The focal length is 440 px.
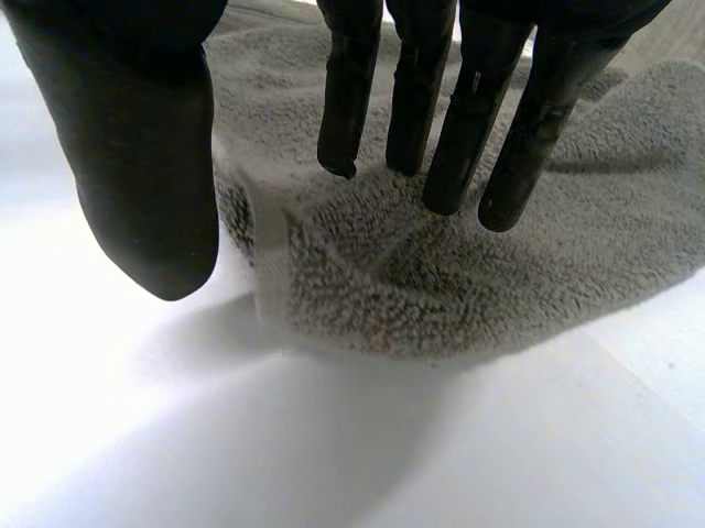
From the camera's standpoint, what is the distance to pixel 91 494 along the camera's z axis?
0.393 feet

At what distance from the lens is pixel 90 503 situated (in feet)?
0.389

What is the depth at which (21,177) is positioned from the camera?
180 millimetres

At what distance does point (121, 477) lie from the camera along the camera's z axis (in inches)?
4.85

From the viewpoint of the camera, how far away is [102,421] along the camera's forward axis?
13.1 cm
